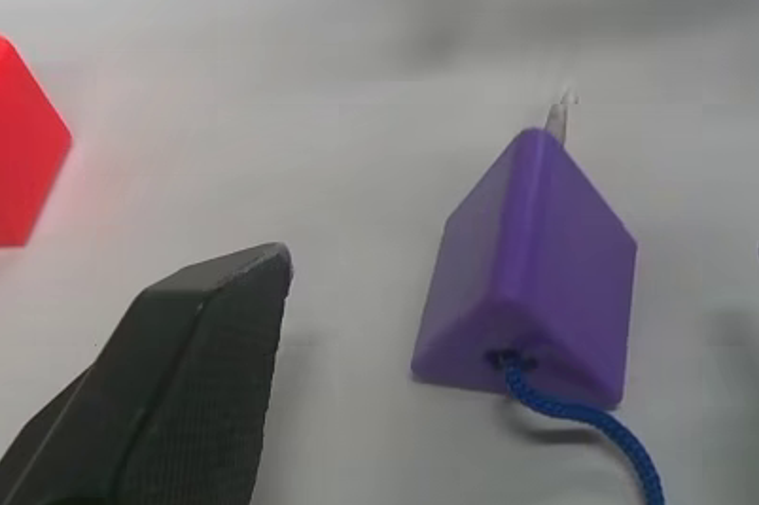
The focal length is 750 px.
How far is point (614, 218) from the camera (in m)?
0.112
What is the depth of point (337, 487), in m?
0.103
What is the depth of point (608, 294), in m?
0.107
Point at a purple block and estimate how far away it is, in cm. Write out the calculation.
Location: (538, 260)
Edge pixels: (520, 351), (551, 136)
Size in the image = √((551 - 520)² + (351 - 136)²) = 217 px
Real size ≈ 2.9 cm
Distance from the camera = focal length × real size / size in the image = 750 × 2.9 / 217 = 10.0 cm
